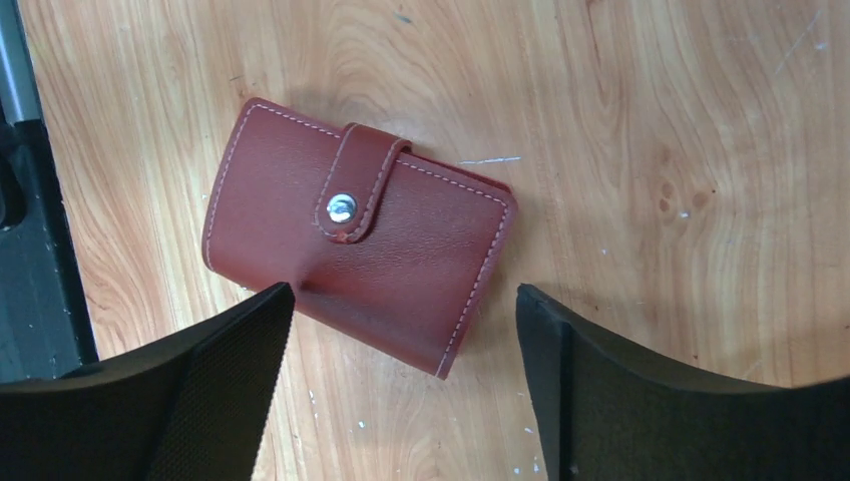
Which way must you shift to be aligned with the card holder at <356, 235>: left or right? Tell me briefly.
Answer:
Going by the photo, left.
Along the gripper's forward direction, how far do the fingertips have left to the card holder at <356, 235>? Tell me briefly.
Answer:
Estimated 0.011 metres.
